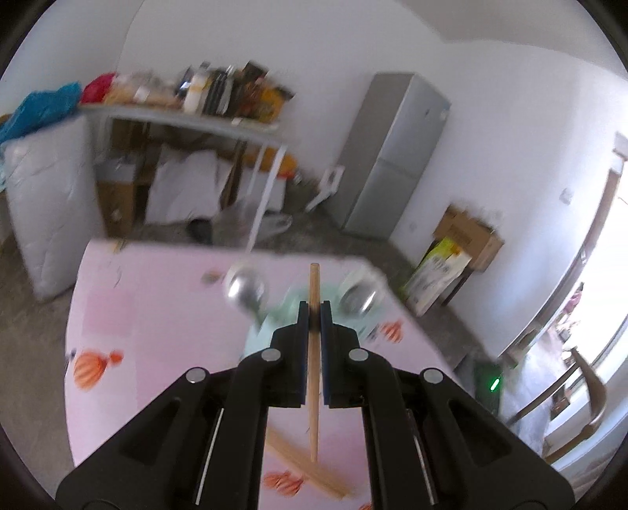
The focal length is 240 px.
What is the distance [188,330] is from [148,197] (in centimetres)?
117.5

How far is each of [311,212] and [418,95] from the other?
1531 millimetres

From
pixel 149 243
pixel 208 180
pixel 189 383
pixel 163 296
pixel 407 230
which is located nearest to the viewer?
pixel 189 383

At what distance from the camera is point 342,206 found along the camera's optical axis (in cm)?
225.4

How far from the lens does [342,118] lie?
215.2 centimetres

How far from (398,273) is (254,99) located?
1.696 meters

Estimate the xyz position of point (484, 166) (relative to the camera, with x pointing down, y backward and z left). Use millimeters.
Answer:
(-705, -1594, -1437)

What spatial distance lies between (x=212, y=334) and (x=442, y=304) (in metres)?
1.924

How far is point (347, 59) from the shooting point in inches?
70.10

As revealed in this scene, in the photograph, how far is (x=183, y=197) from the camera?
130.7 cm

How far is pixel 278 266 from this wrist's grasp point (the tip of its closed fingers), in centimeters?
44.8

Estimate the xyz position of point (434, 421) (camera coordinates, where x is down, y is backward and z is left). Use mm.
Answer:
(48, -49, -33)

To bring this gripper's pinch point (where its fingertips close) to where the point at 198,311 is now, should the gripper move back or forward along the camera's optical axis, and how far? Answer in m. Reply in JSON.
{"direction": "forward", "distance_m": 0.229}

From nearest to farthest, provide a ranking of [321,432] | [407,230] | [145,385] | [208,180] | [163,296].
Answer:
1. [145,385]
2. [321,432]
3. [163,296]
4. [208,180]
5. [407,230]

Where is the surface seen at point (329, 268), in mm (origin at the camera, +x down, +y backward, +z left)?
(50, -653, -36)

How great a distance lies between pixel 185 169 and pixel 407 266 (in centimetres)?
199.7

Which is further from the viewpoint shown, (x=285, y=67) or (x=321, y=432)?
(x=285, y=67)

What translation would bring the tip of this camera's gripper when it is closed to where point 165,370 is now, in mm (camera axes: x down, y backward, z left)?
(127, -116, 201)

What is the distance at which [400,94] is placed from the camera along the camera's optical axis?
165.2 centimetres

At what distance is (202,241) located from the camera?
4.266 feet

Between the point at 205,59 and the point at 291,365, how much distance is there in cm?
229.3

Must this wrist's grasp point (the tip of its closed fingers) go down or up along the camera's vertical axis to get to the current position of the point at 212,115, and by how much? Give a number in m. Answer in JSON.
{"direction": "up", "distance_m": 0.602}

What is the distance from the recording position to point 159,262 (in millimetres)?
407

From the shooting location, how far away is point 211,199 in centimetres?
146.4

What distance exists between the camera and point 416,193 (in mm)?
2275

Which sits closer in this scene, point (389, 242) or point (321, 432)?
point (321, 432)

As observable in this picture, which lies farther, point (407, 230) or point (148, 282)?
point (407, 230)
